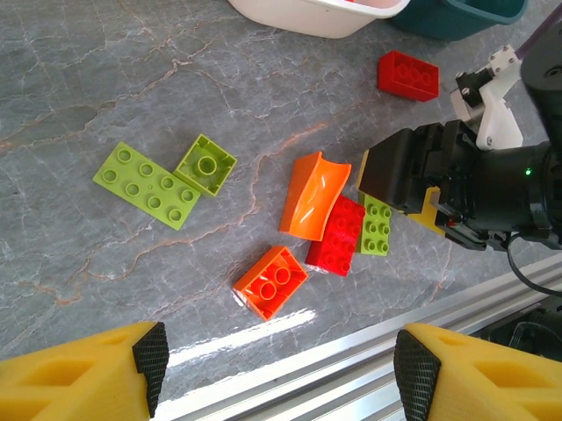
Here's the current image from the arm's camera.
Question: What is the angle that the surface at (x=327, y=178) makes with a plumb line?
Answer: 78°

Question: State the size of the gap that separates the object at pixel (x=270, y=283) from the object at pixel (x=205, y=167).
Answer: 5.9 centimetres

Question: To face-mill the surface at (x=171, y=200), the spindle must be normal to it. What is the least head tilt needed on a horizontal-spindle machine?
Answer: 89°

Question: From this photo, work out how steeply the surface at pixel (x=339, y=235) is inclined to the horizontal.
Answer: 3°

